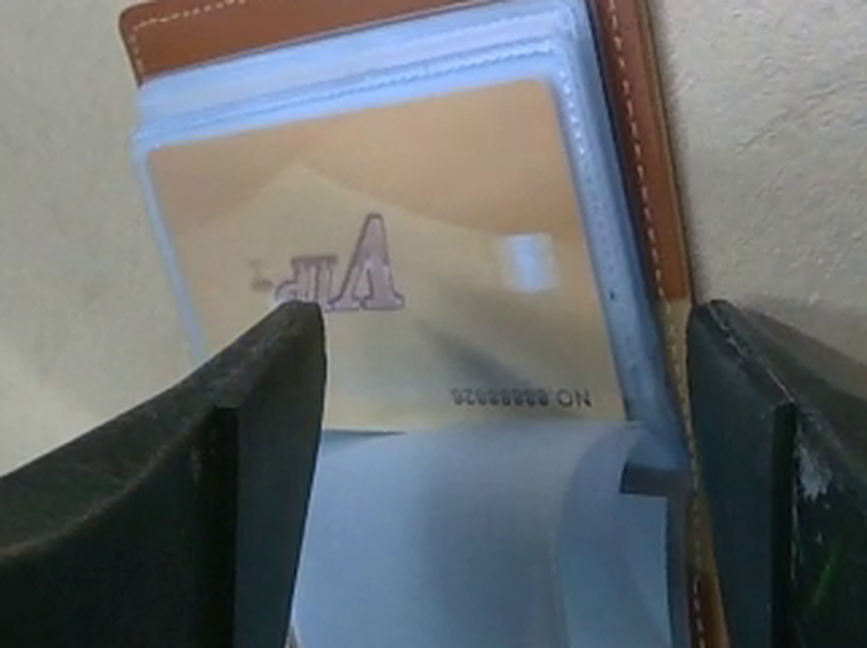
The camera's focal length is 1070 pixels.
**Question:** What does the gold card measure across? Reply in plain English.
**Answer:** Edge to edge, the gold card spans 2.1 inches.

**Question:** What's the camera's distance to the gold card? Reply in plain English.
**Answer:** The camera sees the gold card at a depth of 6.4 inches.

